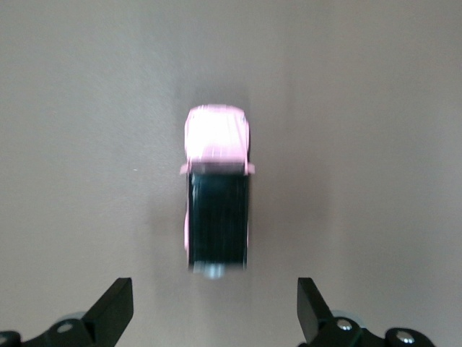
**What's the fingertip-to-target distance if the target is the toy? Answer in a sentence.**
Measured from the fingertips, the toy is 5.7 centimetres away.

